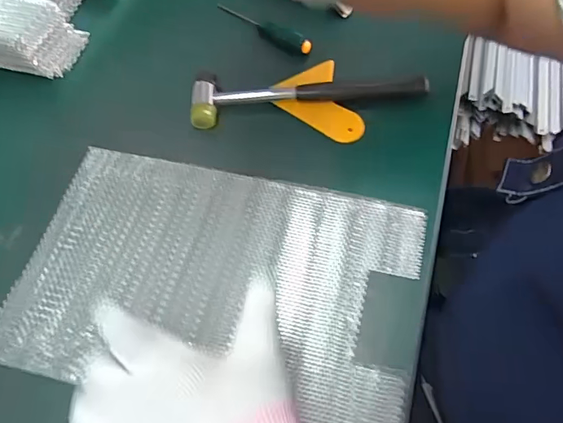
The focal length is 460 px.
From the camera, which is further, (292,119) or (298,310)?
(292,119)

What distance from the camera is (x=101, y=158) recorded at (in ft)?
1.50

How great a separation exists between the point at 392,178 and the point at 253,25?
0.23 metres

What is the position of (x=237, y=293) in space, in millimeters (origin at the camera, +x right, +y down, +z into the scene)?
(-35, 65, 384)

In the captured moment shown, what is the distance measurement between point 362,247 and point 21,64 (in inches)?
16.19

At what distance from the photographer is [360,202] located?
0.41 meters

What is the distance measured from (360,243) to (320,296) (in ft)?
0.19

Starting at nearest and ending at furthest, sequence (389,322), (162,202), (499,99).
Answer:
(389,322) < (162,202) < (499,99)

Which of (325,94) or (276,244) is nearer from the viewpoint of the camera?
(276,244)

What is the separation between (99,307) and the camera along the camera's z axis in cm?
38.7

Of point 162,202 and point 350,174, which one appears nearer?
point 162,202

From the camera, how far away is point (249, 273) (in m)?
0.39

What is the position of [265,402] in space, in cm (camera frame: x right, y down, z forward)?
(-0.7, 9.5, 24.0)

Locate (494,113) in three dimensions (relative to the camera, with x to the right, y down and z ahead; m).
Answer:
(0.296, -0.136, 0.606)

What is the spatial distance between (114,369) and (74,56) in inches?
15.41

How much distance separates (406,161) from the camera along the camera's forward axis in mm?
455

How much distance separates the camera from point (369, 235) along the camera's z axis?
39.8 cm

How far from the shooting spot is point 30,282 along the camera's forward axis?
41.4 cm

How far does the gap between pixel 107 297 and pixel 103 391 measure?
138 millimetres

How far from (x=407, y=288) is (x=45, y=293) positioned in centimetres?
30.3

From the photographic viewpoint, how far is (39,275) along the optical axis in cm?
41.4

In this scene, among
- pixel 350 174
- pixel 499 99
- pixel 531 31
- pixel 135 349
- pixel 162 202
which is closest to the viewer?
pixel 135 349

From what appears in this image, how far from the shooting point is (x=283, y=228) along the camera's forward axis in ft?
1.33
